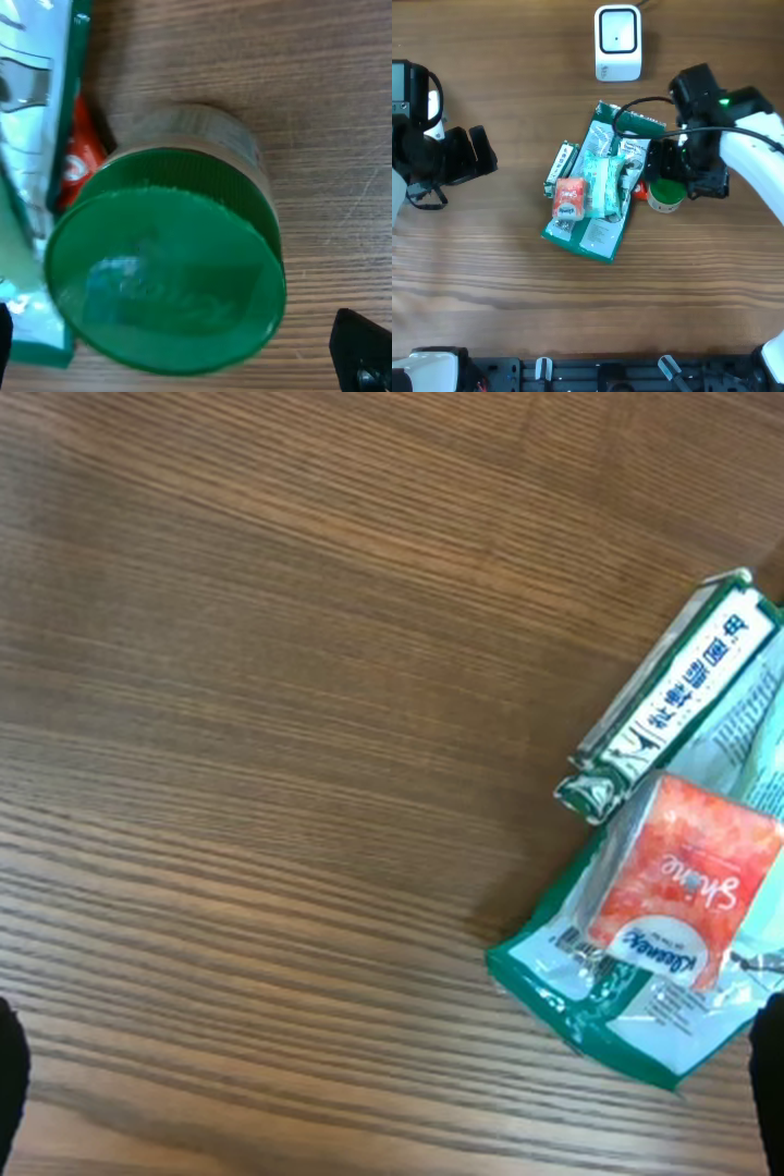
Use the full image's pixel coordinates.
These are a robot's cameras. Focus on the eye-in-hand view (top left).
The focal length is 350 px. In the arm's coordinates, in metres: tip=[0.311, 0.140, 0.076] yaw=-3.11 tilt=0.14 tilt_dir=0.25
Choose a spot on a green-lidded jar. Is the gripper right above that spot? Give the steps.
Green-lidded jar: at (162, 272)
Where the gripper would land: (171, 317)
Offset right in the picture ≈ -0.002 m
Offset up in the picture ≈ 0.016 m
Picture right, in the arm's axes = (cos(yaw), sin(yaw)) = (cos(-3.11), sin(-3.11)) = (-1.000, -0.032)
Picture up, in the arm's axes = (-sin(yaw), cos(yaw)) = (0.032, -1.000)
Move = offset right · picture right + offset up · picture up = -0.002 · (-1.000, -0.032) + 0.016 · (0.032, -1.000) = (0.003, -0.016) m
New position = tip + move = (0.311, 0.140) + (0.003, -0.016) = (0.314, 0.124) m
Length of the move = √(0.003² + (-0.016)²) = 0.016 m
Lined up (within 0.02 m)? 0.016 < 0.02, so yes
